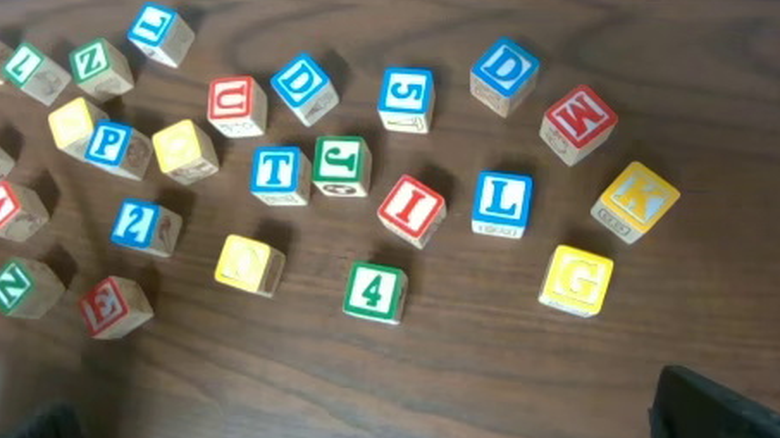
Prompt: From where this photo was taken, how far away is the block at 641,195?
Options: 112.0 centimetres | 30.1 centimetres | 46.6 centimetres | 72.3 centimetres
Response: 30.1 centimetres

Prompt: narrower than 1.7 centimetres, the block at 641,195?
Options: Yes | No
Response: No

